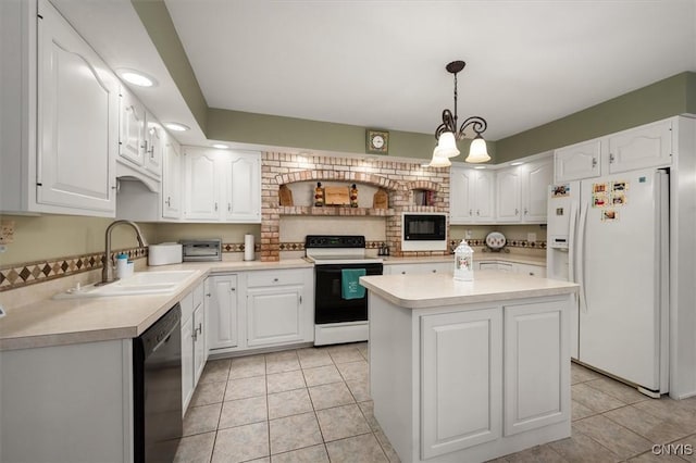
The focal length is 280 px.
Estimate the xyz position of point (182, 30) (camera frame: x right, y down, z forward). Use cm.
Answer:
(-102, -124, 174)

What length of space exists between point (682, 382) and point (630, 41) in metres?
2.52

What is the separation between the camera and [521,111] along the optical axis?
9.71 feet

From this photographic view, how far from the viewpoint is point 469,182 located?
13.6 ft

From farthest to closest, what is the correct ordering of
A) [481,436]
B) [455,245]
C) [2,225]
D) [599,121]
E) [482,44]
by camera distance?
1. [455,245]
2. [599,121]
3. [482,44]
4. [481,436]
5. [2,225]

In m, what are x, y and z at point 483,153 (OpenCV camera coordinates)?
(0.89, -0.51, 1.86)

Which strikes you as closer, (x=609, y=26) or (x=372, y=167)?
(x=609, y=26)

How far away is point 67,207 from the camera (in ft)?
3.90

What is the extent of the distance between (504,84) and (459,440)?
8.58 feet

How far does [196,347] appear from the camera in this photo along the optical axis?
217cm

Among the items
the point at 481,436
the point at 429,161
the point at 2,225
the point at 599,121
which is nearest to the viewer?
the point at 2,225

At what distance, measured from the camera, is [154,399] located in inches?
50.5

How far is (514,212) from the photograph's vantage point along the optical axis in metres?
3.91

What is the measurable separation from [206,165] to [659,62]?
3977mm

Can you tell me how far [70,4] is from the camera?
1115 mm

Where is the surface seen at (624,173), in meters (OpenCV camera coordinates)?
(2.33, -0.49, 2.38)

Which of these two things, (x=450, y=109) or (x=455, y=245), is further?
(x=455, y=245)

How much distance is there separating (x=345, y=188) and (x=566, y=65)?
92.6 inches

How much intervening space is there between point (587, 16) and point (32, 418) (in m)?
3.21

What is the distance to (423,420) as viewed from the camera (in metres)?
1.45

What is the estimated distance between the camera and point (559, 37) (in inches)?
70.2

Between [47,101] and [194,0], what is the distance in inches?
35.9

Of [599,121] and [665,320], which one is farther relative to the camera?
[599,121]
